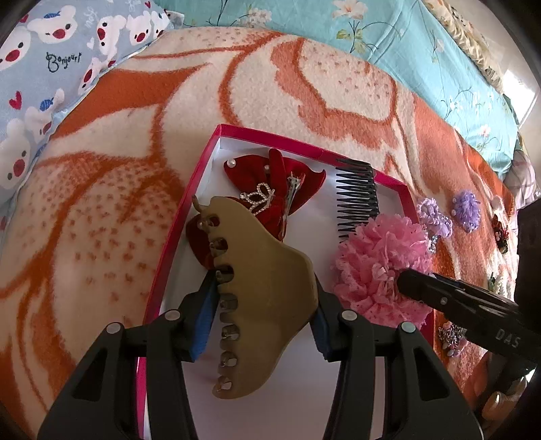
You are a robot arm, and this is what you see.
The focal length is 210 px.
Prompt: Which is further into the scene, the fuzzy orange-and-cream blanket at 101,203 or point 376,263?
Response: fuzzy orange-and-cream blanket at 101,203

Prompt: Compute the norm of the vector from the fuzzy orange-and-cream blanket at 101,203 to the box at 176,244. In cm, please.
Response: 8.5

Prompt: Range to the box at 176,244? In cm, please.
Response: 11.9

Prompt: Work out how far point 253,315 is from the camera's viewpoint. In cm, please.
Response: 9.3

